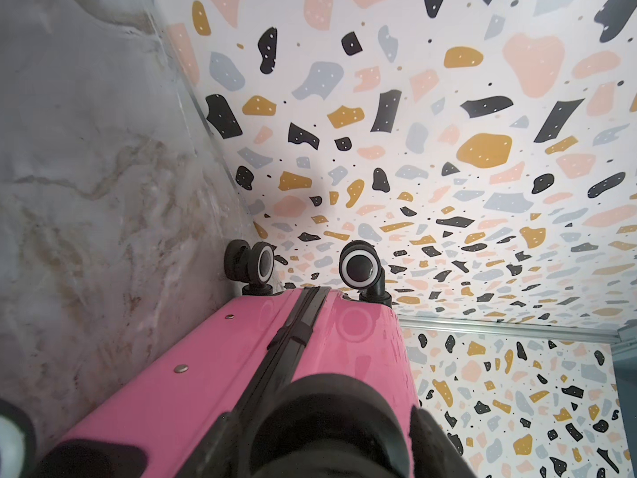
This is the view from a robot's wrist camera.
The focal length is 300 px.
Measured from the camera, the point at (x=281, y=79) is 311 mm away.
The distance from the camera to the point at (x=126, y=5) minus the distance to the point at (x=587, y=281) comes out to -386 mm.
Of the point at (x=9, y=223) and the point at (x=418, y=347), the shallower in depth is the point at (x=9, y=223).
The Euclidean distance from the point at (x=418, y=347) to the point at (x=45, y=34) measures 905 mm.
